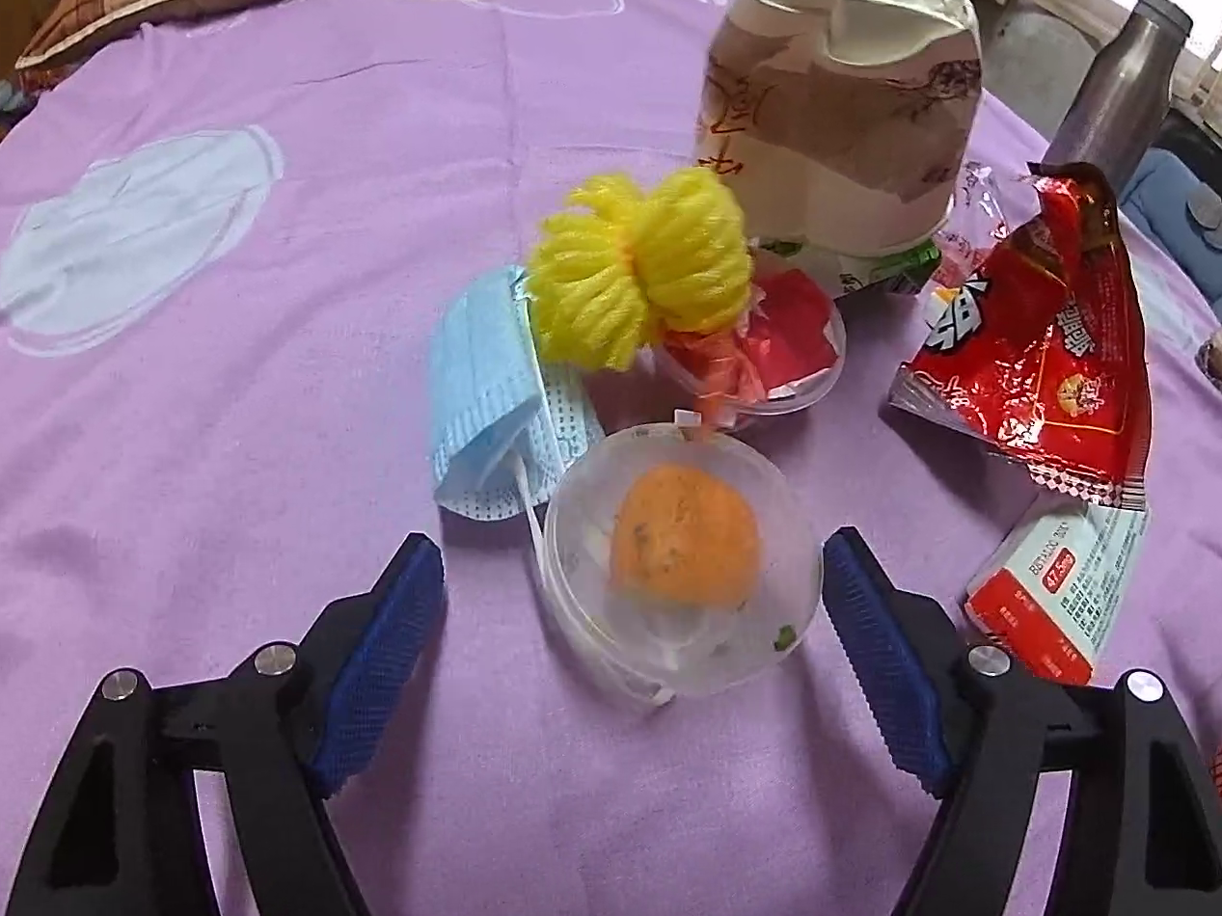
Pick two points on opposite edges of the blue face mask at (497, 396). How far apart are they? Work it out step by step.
Actual size ≈ 3.2 cm
Opposite edges: (429, 427), (563, 368)
Size in pixels = √((563 - 429)² + (427 - 368)²) = 146 px
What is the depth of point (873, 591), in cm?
9.1
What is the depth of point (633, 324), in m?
0.129
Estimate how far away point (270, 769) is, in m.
0.051
